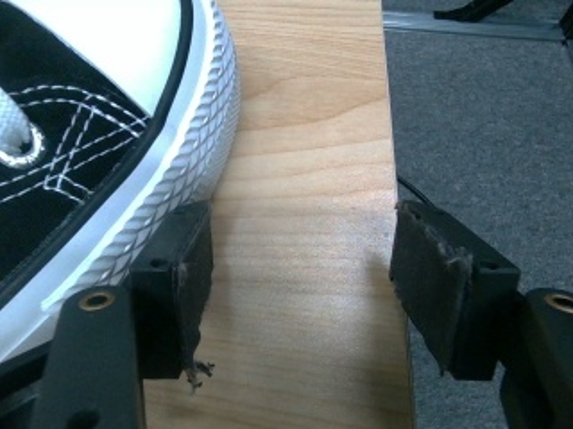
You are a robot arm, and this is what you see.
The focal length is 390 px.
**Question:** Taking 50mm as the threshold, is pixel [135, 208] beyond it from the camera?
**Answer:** yes

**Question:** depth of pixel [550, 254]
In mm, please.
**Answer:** I'd say 715mm.

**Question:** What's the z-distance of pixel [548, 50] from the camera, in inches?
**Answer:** About 38.9in from the camera.

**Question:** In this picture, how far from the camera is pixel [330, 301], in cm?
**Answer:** Close to 11.0cm.

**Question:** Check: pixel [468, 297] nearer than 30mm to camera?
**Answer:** no

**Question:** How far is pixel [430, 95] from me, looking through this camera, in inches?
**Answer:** Close to 35.6in.

